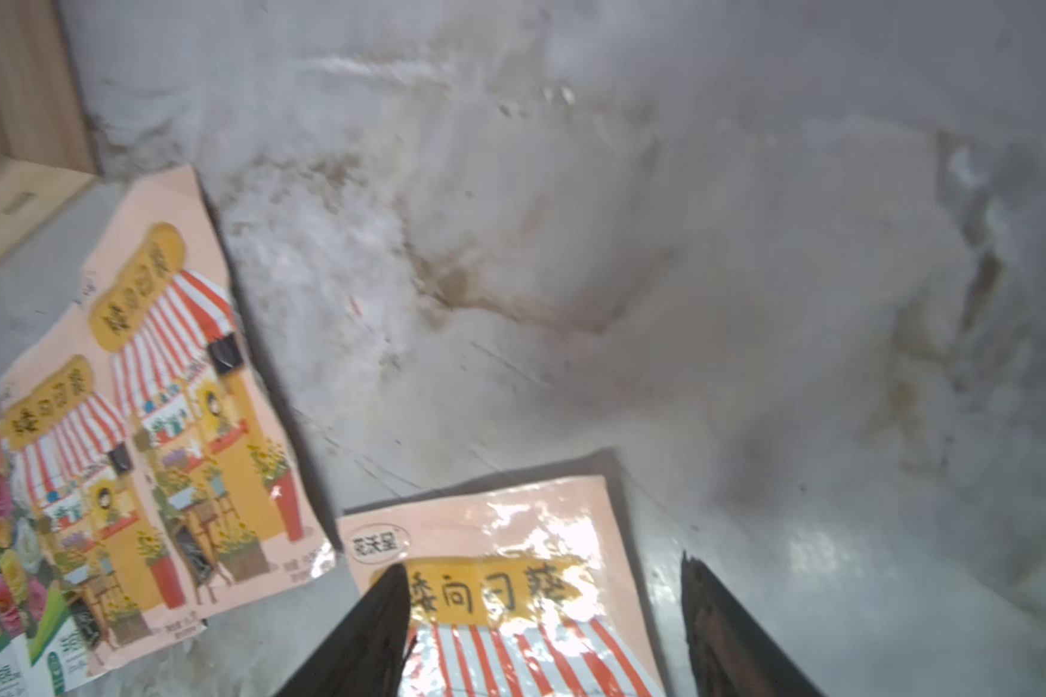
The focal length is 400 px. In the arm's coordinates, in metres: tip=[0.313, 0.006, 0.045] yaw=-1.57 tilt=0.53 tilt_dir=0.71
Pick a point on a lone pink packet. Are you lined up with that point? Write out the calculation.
Lone pink packet: pixel (508, 595)
Going straight down, the gripper lands at: (583, 526)
Offset right in the image ~ -0.027 m
Offset up in the image ~ -0.028 m
Image right, in the arm's axes = (cos(yaw), sin(yaw)) = (cos(-1.57), sin(-1.57)) = (0.001, -1.000)
Image up, in the arm's axes = (-sin(yaw), cos(yaw)) = (1.000, 0.001)
Move = offset right * image right + offset up * image up = -0.027 * (0.001, -1.000) + (-0.028) * (1.000, 0.001) = (-0.028, 0.027) m
Target = tip + move = (0.313, 0.006) + (-0.028, 0.027) = (0.285, 0.033) m
Length of the move = sqrt((-0.028)**2 + 0.027**2) = 0.039 m
Lined up (within 0.02 m)? 0.039 >= 0.02, so no
